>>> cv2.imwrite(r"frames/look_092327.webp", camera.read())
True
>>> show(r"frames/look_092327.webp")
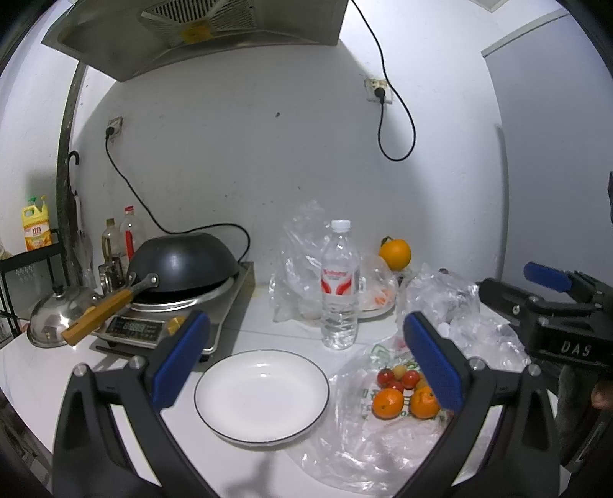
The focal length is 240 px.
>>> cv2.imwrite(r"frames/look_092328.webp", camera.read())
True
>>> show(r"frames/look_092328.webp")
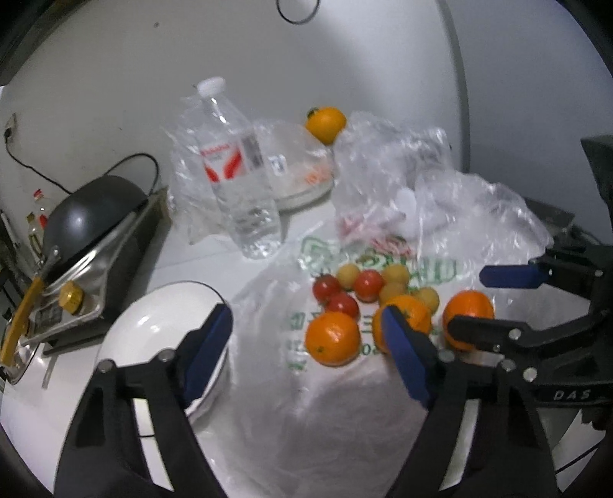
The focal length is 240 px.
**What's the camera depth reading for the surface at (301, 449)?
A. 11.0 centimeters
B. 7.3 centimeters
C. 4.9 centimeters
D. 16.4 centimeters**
A

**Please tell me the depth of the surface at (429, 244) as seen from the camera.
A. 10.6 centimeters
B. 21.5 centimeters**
B

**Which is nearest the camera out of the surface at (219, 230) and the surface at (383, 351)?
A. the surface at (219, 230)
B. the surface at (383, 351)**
B

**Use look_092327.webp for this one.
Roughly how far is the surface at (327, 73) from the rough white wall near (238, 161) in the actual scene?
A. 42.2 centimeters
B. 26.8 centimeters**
A

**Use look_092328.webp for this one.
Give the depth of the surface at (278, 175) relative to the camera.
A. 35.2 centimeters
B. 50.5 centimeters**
A

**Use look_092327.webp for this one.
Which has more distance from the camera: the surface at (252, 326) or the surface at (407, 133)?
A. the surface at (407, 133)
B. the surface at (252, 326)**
A

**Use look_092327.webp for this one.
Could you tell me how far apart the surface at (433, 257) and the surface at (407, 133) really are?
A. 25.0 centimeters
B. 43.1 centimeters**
B

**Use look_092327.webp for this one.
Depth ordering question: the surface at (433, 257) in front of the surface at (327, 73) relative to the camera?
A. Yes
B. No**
B

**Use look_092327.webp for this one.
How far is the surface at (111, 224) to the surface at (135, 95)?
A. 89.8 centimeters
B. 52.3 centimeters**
B

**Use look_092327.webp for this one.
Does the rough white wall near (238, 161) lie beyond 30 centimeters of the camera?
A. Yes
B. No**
A

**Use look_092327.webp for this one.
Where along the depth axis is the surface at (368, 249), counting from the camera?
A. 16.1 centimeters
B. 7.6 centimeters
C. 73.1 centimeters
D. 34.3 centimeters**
C

